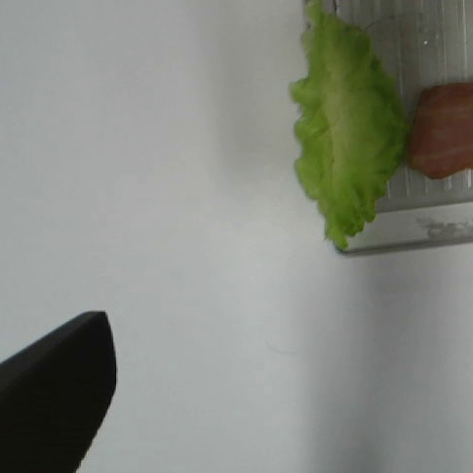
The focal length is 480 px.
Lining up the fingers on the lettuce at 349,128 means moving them 2.2 centimetres to the right and 2.6 centimetres up.
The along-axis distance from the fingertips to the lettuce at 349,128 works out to 14.6 centimetres.
